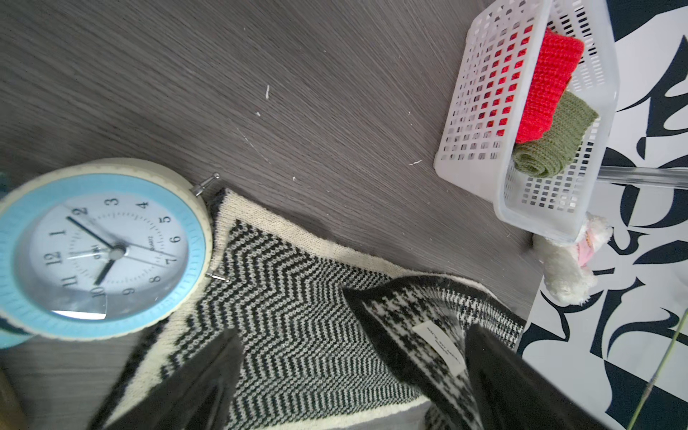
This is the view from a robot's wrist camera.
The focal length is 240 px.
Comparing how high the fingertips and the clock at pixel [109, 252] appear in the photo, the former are lower.
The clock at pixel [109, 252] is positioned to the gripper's left.
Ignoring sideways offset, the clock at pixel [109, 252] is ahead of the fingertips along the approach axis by 3.3 cm.
